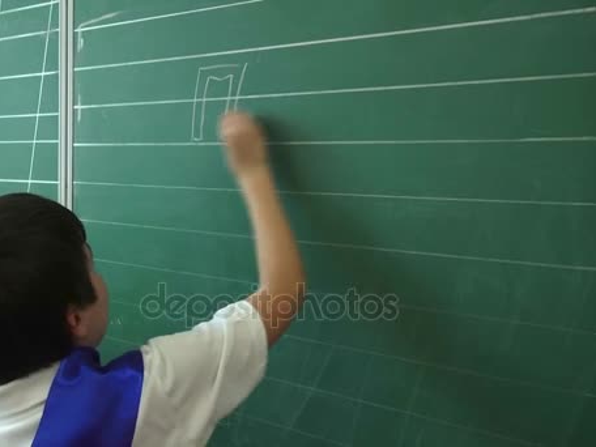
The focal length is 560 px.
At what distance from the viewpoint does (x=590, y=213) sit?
0.79m

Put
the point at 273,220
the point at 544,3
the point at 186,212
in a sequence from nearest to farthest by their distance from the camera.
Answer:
the point at 544,3 < the point at 273,220 < the point at 186,212

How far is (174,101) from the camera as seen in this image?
1.11 metres

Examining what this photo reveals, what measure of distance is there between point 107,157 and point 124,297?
315mm

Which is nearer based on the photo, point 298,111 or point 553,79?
point 553,79

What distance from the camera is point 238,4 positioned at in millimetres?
1032

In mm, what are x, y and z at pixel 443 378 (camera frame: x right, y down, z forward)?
(232, 248, 913)

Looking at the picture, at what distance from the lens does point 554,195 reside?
0.81 meters

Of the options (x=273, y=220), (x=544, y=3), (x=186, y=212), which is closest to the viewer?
(x=544, y=3)

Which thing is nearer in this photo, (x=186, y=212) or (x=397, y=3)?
(x=397, y=3)

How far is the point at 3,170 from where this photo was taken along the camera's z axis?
1.41m

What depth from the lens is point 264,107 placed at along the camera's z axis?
1.02 metres

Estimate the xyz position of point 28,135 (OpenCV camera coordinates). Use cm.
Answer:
(-67, -22, 136)

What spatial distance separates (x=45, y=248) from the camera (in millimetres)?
733

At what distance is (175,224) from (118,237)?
18cm

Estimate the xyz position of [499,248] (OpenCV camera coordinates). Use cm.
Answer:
(30, 4, 85)

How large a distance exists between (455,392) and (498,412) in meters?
0.07

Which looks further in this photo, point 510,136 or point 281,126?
point 281,126

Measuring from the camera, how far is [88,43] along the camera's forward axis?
1237 mm

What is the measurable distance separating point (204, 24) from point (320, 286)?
55 centimetres

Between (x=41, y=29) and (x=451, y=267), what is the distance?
1.09 metres

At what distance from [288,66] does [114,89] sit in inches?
17.2

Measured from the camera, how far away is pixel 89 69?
4.06 feet
